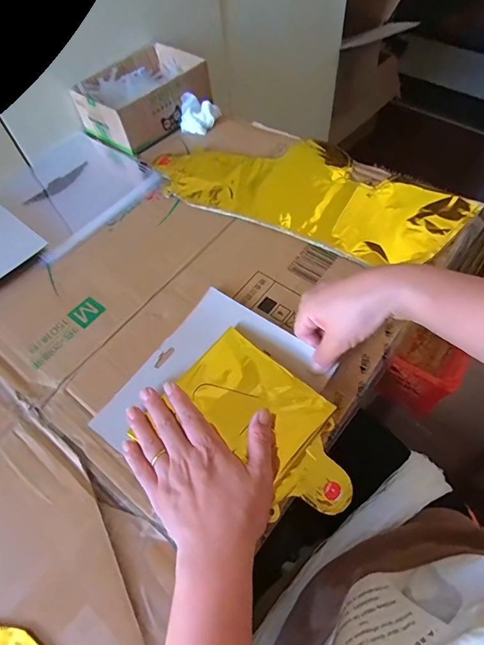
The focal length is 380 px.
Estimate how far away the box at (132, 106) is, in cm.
61.2
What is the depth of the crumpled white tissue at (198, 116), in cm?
59.7
